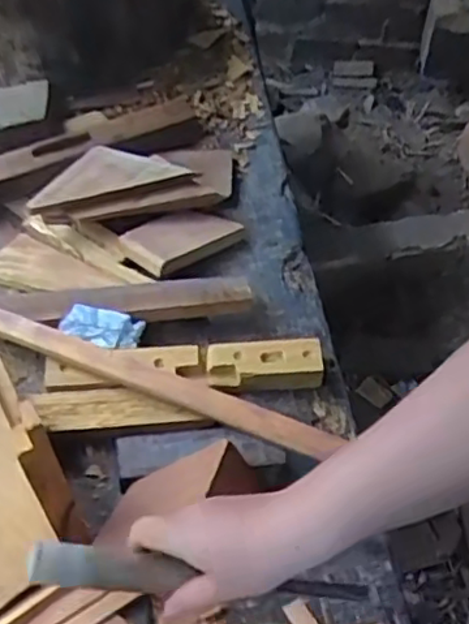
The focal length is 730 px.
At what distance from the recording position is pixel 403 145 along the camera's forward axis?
189.1cm

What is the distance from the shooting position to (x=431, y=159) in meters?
1.870

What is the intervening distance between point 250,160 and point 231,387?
36.6cm

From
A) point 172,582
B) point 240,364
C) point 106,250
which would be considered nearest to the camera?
point 172,582

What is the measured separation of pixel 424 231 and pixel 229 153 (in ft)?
2.374

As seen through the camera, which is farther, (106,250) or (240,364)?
(106,250)

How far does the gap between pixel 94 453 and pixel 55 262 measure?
10.40 inches

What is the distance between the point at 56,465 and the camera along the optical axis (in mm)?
532

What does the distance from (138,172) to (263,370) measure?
0.304 m

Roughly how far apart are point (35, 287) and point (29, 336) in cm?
10.1

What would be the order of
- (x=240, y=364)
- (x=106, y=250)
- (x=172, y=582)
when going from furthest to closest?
(x=106, y=250) > (x=240, y=364) > (x=172, y=582)

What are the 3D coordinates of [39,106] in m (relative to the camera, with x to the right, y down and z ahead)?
(-0.261, -0.270, 1.022)

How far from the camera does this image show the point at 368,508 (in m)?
0.436

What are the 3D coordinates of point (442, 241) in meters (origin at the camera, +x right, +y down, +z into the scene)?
(0.427, -0.139, 1.543)

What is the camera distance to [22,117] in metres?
0.995

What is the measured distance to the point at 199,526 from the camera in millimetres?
464

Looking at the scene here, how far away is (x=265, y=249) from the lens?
91.2 centimetres

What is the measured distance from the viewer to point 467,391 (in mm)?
414

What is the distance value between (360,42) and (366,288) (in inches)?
31.13

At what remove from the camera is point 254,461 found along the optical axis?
0.672 meters

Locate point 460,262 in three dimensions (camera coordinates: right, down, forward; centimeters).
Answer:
(47.1, -9.8, 156.0)

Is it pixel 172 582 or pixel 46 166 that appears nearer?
pixel 172 582

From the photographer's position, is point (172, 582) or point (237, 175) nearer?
point (172, 582)
